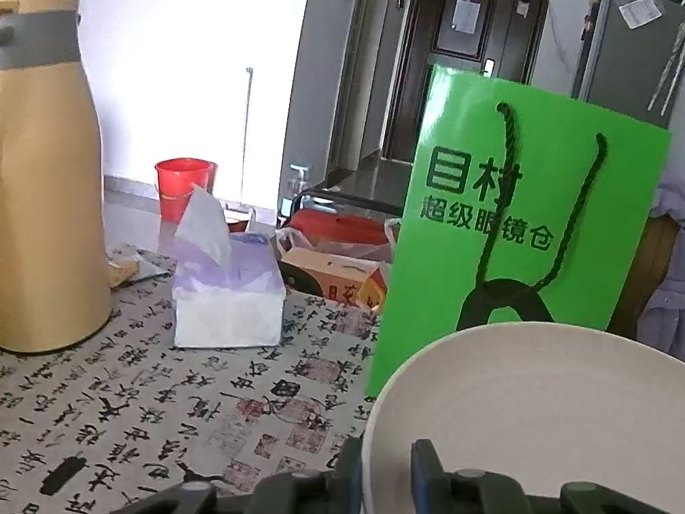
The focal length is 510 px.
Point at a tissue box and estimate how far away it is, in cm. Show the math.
Position in the image: (226, 307)
Edge pixels: (172, 293), (284, 289)
Span in the image = √((284 - 172)² + (293 - 289)²) = 112 px
Actual span ≈ 10.6 cm
Depth = focal length × actual span / span in the image = 510 × 10.6 / 112 = 48.3 cm
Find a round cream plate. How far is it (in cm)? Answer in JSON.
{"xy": [548, 406], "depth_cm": 22.9}
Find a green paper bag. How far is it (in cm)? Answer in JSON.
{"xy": [461, 181], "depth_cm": 36.2}
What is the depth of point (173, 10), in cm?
237.5
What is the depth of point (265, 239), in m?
0.555
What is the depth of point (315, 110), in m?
2.958
